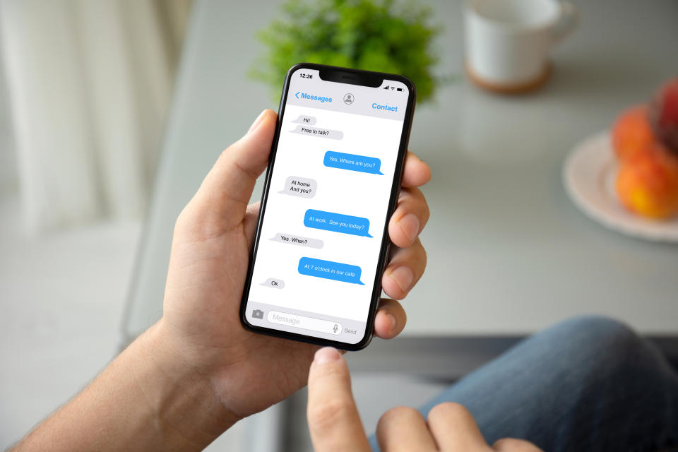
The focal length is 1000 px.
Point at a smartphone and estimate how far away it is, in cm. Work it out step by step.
Location: (329, 205)
Opposite edges: (301, 340), (354, 71)
Size in pixels = sqrt((354 - 301)^2 + (340 - 71)^2) = 274 px
Real size ≈ 15.1 cm
Distance from the camera = focal length * real size / size in pixels = 1000 * 15.1 / 274 = 55.1 cm
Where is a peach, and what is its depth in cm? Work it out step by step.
Location: (632, 132)
Opposite edges: (621, 159), (643, 105)
Size in pixels = sqrt((643 - 621)^2 + (159 - 105)^2) = 58 px
Real size ≈ 4.7 cm
Distance from the camera = focal length * real size / size in pixels = 1000 * 4.7 / 58 = 81.0 cm
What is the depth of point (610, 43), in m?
1.001
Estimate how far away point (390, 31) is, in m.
0.759
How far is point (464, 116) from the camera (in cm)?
89.4
